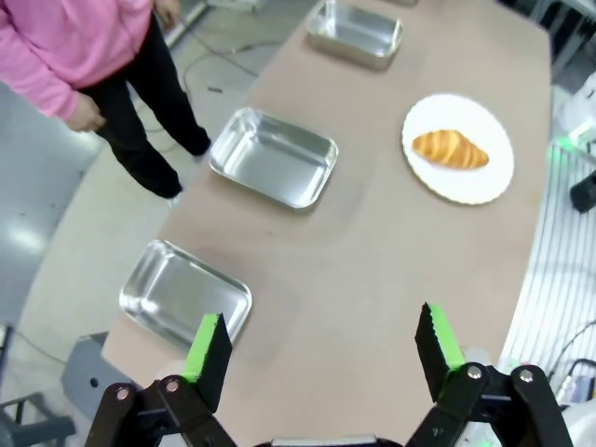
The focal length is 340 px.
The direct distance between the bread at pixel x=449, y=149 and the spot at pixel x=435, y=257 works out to 182 mm.
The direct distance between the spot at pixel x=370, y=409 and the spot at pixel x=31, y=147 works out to 2366 mm.
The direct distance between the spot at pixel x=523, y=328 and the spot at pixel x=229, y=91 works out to 1670 mm.
